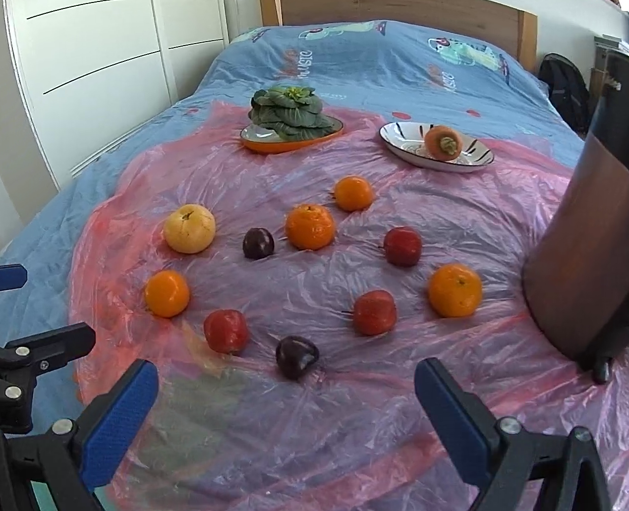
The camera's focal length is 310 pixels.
Q1. The dark plum at (296,357) — depth? Roughly is fine. Say it as you would aloud.
A1. seven inches

Q2. Find the depth of the red fruit at (225,330). Roughly is fine. Say it as you would aloud.
A2. eight inches

Q3. For the point at (394,295) and the point at (288,473), which is farther from the camera?
A3. the point at (394,295)

Q4. I'm wondering how far the dark plum at (296,357) is from the point at (394,295). Roughly is fine. Say it as you would aloud.
A4. four inches

